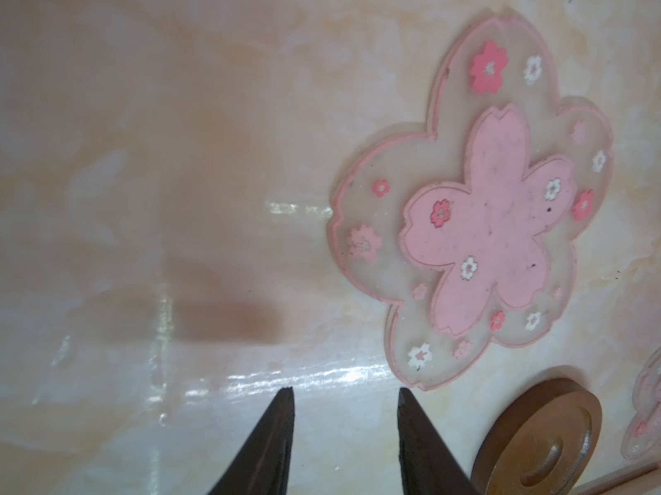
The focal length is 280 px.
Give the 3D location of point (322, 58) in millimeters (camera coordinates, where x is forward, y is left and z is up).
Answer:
(89, 2, 57)

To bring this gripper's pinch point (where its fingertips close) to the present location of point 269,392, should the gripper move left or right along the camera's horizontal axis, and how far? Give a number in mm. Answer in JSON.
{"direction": "left", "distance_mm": 29}

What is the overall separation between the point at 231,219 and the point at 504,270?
13.0 cm

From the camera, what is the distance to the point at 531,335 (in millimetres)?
157

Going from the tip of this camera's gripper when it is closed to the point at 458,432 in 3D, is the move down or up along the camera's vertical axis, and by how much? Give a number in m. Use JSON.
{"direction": "down", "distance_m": 0.052}

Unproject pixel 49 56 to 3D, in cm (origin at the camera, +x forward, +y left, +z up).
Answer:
(7.2, 7.0, 4.5)

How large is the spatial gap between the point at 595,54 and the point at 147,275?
20.3cm

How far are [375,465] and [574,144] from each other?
18.3cm

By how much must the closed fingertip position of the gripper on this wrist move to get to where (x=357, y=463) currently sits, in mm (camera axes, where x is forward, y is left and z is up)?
(46, -9, -53)

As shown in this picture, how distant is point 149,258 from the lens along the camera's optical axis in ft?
0.297

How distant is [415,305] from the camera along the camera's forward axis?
0.415ft

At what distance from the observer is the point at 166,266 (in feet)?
0.304

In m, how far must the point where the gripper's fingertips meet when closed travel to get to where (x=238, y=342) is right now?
0.043

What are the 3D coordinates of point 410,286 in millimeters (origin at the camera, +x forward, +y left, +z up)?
(123, -36, -16)

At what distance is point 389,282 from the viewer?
0.119 m

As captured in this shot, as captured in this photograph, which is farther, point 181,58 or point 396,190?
point 396,190

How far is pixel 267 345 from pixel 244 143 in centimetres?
7.0

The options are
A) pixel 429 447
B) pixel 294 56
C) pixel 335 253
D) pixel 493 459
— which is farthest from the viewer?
pixel 493 459

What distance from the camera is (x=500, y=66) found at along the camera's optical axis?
0.351ft

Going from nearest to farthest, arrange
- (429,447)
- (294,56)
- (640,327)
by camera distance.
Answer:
(429,447)
(294,56)
(640,327)

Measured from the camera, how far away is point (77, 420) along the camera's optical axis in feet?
0.321

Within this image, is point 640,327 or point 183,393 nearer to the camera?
point 183,393

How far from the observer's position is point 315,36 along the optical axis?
87mm

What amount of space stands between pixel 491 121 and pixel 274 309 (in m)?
0.115

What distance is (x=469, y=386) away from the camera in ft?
0.500

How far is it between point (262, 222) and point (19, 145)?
2.46 inches
